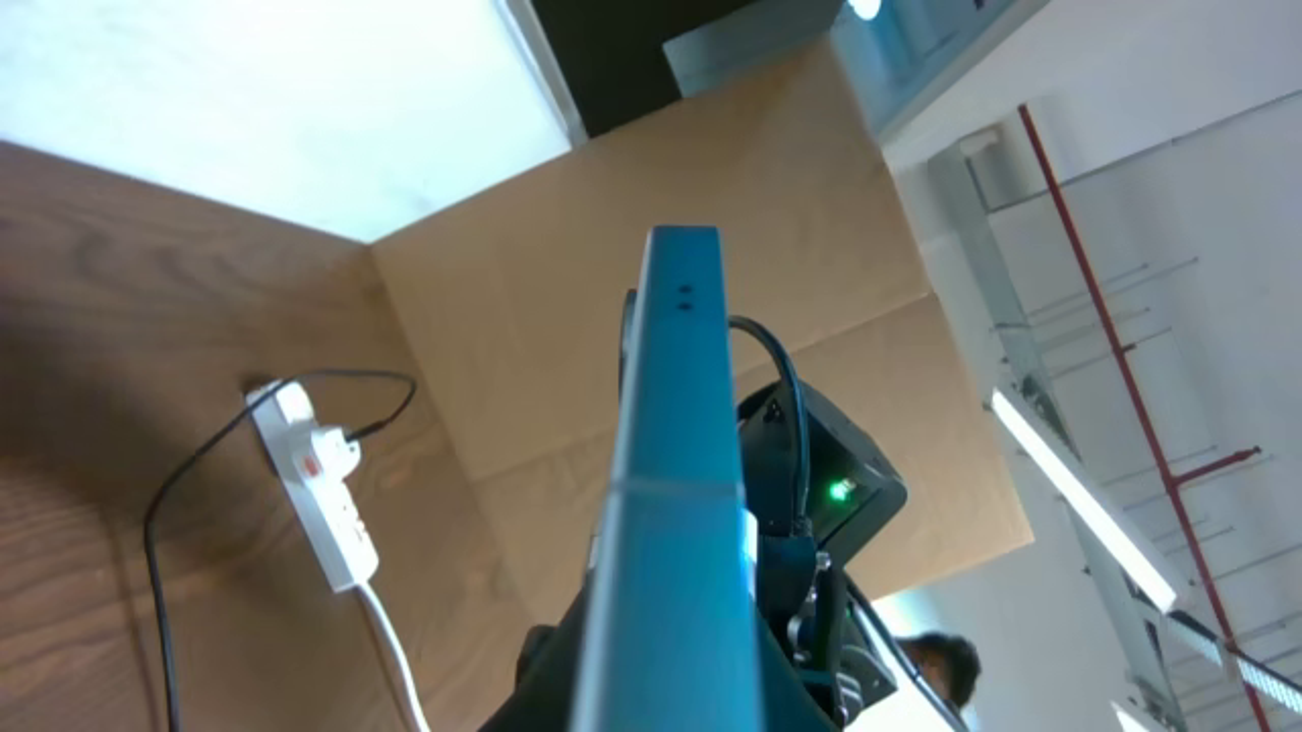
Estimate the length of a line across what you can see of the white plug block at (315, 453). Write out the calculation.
True span ≈ 19.8 cm
Endpoints: (285, 388), (372, 574)
Apparent span = √((372 − 285)² + (574 − 388)²) = 205 px
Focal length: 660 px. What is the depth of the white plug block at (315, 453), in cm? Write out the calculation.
Distance = focal length × true span / apparent span = 660 × 19.8 / 205 = 63.7 cm
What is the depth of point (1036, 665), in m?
3.626
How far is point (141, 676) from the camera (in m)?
0.406
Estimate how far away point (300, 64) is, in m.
0.527
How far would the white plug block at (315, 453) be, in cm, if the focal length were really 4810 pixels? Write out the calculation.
Distance = focal length × true span / apparent span = 4810 × 19.8 / 205 = 464.6 cm
